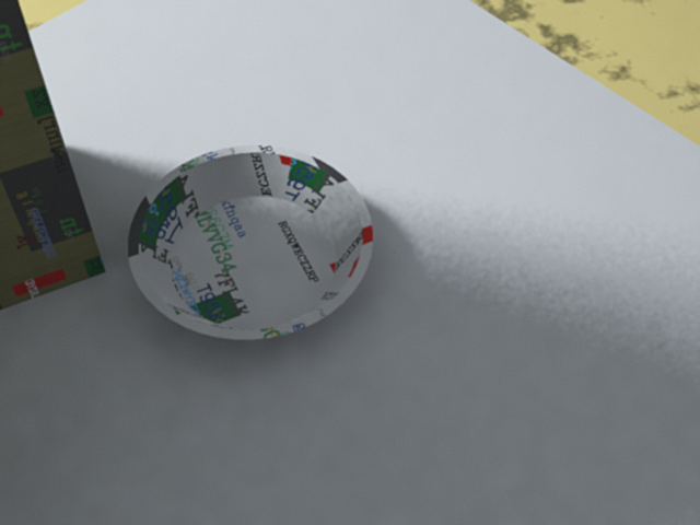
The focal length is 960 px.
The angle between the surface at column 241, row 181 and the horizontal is 57°.
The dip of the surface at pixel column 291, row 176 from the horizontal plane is 57°.
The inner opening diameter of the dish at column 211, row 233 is 7.6 centimeters.
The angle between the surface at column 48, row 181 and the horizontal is 90°.
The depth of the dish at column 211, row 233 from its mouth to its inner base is 1.4 centimeters.
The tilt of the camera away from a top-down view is 36°.
